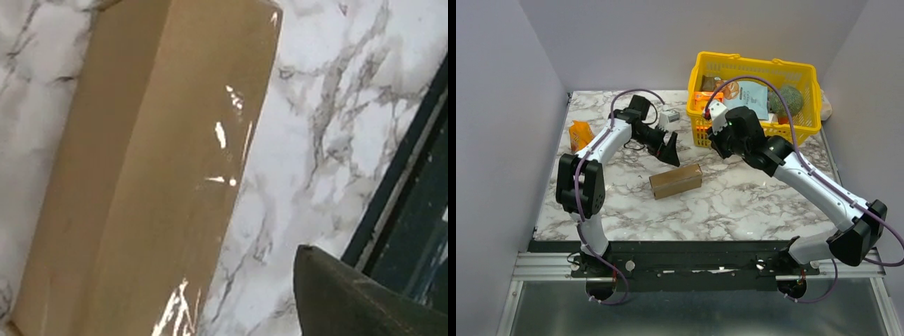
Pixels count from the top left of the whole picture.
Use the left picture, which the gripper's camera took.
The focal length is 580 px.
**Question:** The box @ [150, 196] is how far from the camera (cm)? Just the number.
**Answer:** 22.8

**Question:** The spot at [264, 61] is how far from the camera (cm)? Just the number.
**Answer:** 25.7

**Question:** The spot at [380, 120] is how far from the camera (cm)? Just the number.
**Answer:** 44.9

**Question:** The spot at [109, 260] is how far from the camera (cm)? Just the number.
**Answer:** 22.1

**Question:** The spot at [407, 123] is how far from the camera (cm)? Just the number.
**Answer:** 46.8

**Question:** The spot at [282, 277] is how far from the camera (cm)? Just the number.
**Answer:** 40.3

